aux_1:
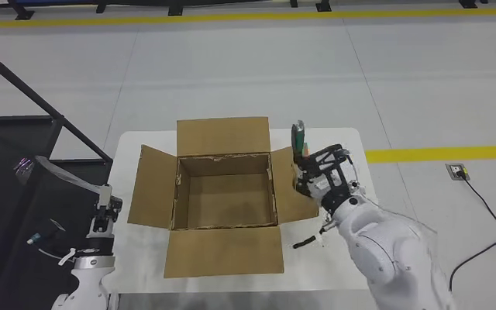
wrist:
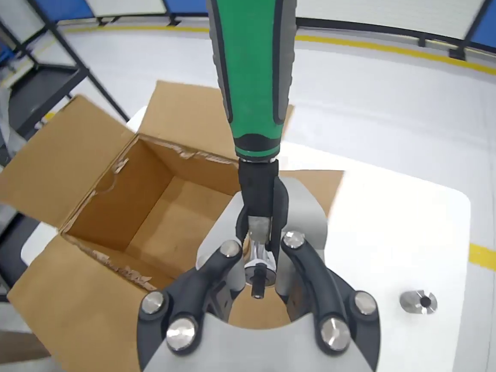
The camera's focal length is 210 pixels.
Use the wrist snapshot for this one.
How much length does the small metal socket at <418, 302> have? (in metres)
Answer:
0.06
